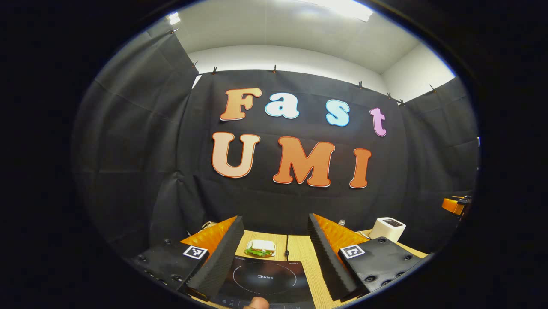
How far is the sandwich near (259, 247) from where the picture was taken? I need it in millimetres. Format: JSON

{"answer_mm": 477}

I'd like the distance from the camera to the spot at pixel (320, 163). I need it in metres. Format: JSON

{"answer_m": 0.822}

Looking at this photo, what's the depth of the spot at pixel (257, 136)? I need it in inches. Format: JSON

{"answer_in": 32.9}

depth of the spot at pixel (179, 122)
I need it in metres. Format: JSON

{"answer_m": 0.757}

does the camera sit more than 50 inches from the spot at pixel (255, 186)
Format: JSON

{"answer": false}

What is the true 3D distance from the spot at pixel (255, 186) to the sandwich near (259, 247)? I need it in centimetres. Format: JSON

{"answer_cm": 42.4}

